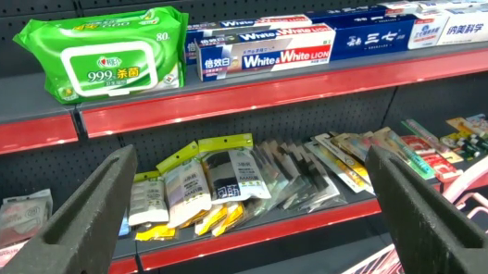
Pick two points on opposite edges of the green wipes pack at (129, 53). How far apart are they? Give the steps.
Physical span ≈ 18.5 cm
Endpoints: (40, 63), (183, 48)
Apparent span = √((183 - 40)² + (63 - 48)²) = 144 px
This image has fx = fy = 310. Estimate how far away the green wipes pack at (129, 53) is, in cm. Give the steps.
Depth = focal length · physical span / apparent span = 310 · 18.5 / 144 = 39.8 cm
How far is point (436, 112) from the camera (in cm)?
103.8
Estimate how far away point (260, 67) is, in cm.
48.9
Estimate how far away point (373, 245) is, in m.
1.100
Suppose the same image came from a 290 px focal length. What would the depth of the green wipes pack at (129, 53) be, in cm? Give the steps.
Depth = focal length · physical span / apparent span = 290 · 18.5 / 144 = 37.3 cm
